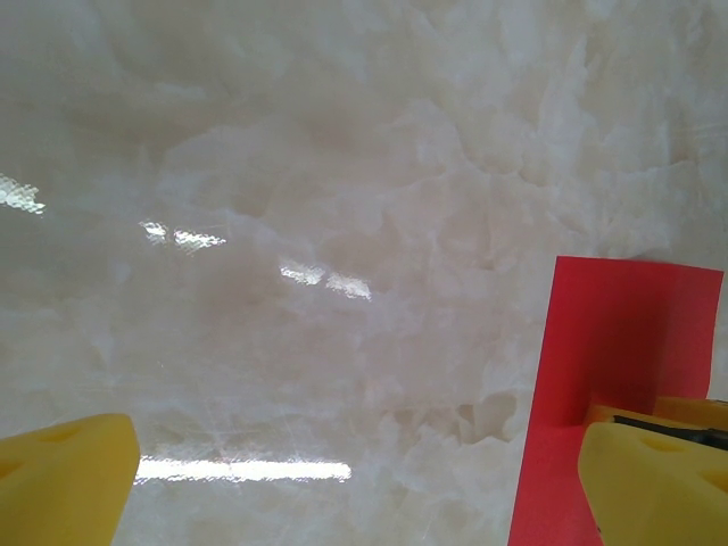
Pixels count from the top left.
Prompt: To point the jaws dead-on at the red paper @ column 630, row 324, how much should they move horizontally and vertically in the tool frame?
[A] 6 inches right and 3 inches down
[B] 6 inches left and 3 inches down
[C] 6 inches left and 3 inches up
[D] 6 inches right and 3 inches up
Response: [A] 6 inches right and 3 inches down

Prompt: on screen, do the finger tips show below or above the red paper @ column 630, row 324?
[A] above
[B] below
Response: [B] below

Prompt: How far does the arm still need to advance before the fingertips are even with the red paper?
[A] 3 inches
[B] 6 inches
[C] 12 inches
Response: [B] 6 inches

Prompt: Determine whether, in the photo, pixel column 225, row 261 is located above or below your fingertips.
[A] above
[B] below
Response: [A] above

